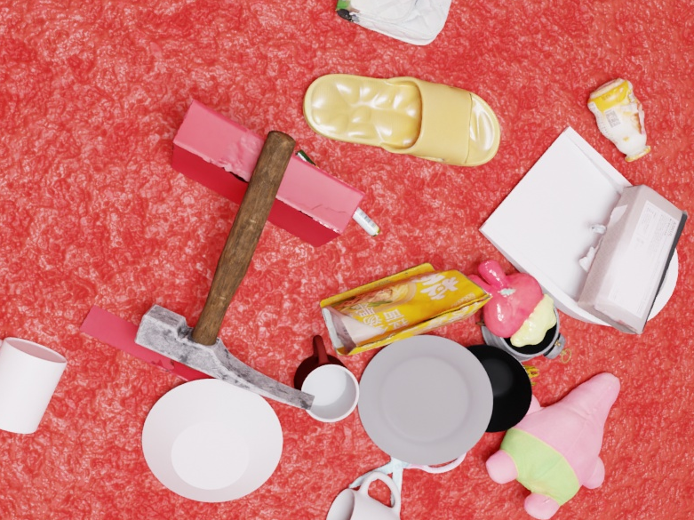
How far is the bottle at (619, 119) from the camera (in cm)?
110.6
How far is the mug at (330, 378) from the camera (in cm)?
103.7
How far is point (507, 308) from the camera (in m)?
1.030
